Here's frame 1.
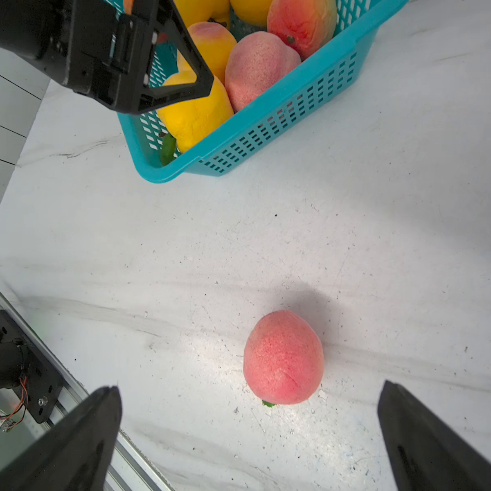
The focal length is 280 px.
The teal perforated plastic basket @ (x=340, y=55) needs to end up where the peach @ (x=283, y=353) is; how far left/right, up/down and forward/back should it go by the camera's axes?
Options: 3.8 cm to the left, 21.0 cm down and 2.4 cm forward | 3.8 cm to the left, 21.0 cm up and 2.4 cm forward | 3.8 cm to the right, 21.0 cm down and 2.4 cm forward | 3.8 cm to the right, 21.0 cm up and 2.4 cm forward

3.8 cm to the left, 21.0 cm down and 2.4 cm forward

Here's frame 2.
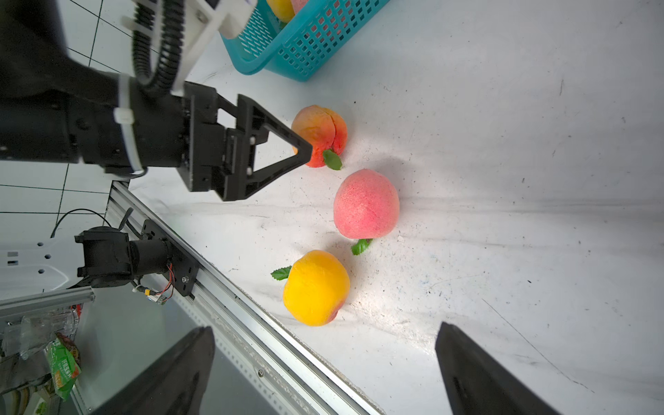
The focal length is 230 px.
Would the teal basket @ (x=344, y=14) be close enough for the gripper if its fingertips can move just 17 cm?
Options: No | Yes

No

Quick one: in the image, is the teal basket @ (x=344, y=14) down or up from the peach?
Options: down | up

up

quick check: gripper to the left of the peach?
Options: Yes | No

Yes

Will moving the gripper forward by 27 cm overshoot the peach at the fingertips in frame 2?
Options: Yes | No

Yes

